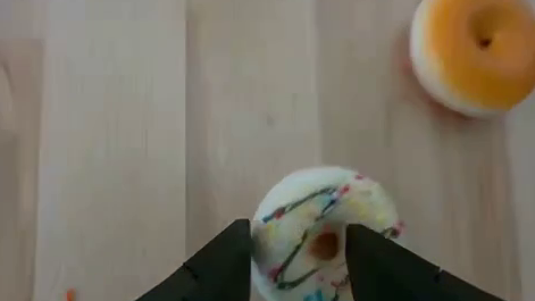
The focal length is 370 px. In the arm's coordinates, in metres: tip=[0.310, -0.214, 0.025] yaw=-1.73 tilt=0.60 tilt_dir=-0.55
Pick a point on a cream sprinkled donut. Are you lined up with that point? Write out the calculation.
Cream sprinkled donut: at (324, 242)
Going straight down, the gripper lands at: (300, 238)
Offset right in the picture ≈ 0.008 m
Offset up in the picture ≈ -0.002 m
Picture right, in the arm's axes = (cos(yaw), sin(yaw)) = (cos(-1.73), sin(-1.73)) = (-0.159, -0.987)
Picture up, in the arm's axes = (-sin(yaw), cos(yaw)) = (0.987, -0.159)
Move = offset right · picture right + offset up · picture up = 0.008 · (-0.159, -0.987) + (-0.002) · (0.987, -0.159) = (-0.003, -0.008) m
Goal = tip + move = (0.310, -0.214) + (-0.003, -0.008) = (0.307, -0.222) m
Distance to move = √((-0.003)² + (-0.008)²) = 0.009 m
Lined up (within 0.02 m)? 0.009 < 0.02, so yes
